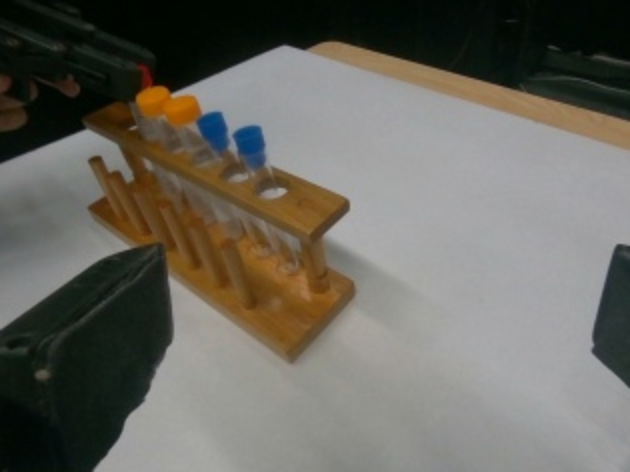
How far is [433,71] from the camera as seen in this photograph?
602 millimetres

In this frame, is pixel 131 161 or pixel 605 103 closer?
pixel 131 161

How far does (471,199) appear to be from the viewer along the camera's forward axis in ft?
1.195

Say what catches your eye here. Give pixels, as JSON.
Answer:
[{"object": "wooden tube rack", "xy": [223, 231]}]

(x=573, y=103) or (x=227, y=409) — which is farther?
(x=573, y=103)

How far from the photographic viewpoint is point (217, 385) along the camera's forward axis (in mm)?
264

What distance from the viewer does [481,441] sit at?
223 millimetres

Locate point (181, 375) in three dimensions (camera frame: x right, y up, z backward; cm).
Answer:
(-8.2, -8.5, -27.1)

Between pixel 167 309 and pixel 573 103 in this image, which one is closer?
pixel 167 309

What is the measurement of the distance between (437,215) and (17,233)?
362 mm

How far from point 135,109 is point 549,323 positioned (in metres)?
0.311

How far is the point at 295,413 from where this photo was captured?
24.6cm

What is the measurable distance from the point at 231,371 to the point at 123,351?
0.209 m

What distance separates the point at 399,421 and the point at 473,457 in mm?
41

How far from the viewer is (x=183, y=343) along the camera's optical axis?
0.289 metres

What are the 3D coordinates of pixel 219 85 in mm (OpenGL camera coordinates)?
(-126, 201, -584)

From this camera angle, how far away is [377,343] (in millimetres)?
273

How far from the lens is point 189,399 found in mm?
259
